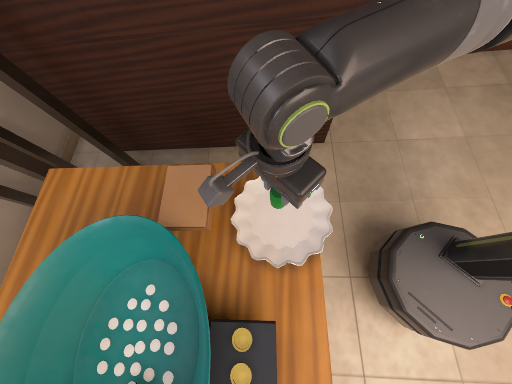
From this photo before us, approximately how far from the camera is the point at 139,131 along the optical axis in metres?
1.414

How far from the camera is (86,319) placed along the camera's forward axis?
20.72 inches

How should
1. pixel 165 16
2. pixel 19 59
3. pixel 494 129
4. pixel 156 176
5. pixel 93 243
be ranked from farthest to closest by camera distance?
1. pixel 494 129
2. pixel 19 59
3. pixel 165 16
4. pixel 156 176
5. pixel 93 243

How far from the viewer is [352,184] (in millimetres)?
1383

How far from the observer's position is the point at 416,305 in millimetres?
893

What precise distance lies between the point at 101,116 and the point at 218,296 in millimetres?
1346

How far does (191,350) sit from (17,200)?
1510mm

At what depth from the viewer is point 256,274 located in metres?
0.546

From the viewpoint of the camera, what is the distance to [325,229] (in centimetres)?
55.7

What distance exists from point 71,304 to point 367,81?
71.9 cm

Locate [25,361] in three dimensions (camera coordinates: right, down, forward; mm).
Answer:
(-478, 352, 433)

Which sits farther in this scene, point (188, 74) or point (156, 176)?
point (188, 74)

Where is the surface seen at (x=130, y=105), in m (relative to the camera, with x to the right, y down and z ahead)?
(-0.716, -0.494, 1.193)

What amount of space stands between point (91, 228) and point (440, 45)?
62.9 cm

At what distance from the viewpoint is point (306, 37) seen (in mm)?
153

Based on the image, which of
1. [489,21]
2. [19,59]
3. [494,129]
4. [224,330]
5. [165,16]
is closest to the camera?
[489,21]

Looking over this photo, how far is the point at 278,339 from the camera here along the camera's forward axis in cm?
49.1

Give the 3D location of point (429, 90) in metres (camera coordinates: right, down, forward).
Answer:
(1.326, -0.775, 1.596)

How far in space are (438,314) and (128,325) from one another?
115.3 cm

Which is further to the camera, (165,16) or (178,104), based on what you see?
(178,104)

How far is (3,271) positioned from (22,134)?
2.826 feet

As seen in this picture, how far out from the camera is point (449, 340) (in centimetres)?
84.3
